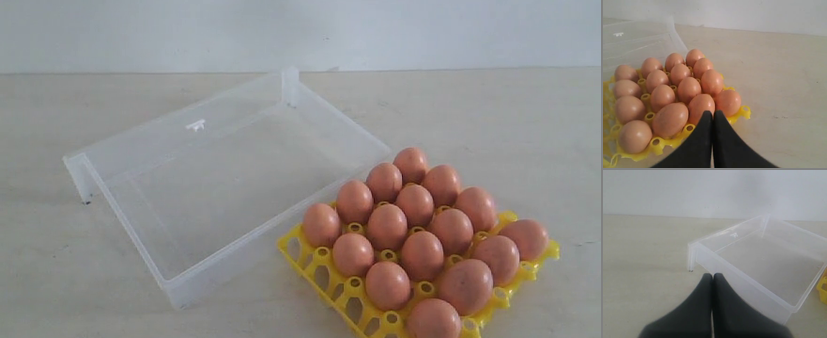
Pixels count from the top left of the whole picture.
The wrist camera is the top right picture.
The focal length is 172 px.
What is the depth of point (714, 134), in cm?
10.1
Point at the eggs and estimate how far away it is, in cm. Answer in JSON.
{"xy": [688, 89], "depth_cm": 26.8}
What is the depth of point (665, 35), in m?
0.602
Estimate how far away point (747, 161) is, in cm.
6.4
